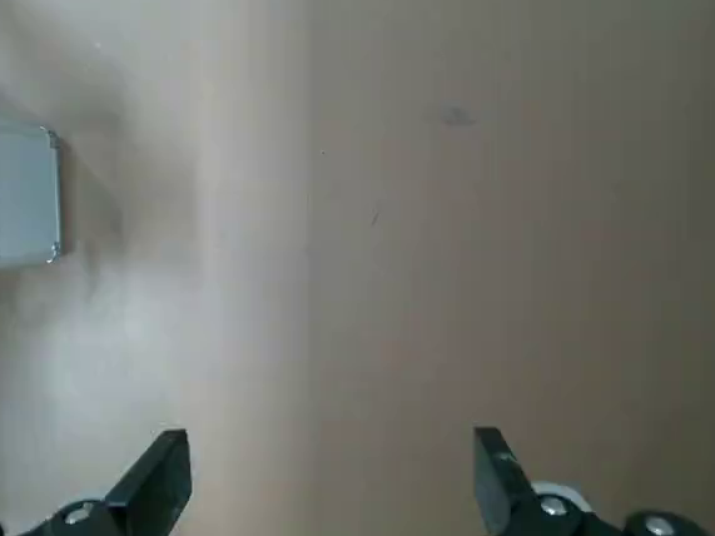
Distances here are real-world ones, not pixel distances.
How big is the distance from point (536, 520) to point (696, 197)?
0.623 m

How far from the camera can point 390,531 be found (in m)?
0.644

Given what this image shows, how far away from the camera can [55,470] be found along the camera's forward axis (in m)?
0.649

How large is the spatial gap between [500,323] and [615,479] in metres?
0.258

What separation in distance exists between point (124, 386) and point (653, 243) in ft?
2.260

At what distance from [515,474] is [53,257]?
62.9 centimetres

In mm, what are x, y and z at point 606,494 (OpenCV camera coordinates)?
(324, 295, 627)

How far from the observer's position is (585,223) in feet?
1.910

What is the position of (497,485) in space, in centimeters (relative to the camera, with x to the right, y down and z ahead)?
(3.2, 5.0, 11.1)

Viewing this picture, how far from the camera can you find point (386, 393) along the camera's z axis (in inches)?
24.38

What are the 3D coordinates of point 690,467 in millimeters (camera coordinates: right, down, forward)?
(429, 257, 618)

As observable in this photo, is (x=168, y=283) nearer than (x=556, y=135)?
No

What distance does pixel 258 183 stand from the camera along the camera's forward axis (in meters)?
0.589

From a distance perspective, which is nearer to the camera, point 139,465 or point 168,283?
point 139,465

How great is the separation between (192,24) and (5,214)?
29.5 cm

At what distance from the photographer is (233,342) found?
2.025 feet

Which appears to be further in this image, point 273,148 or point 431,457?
point 431,457

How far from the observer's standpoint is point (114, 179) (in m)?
0.595

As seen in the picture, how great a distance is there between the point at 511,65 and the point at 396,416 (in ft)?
1.478

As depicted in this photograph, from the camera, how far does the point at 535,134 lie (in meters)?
0.569

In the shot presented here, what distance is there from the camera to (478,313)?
0.602 metres
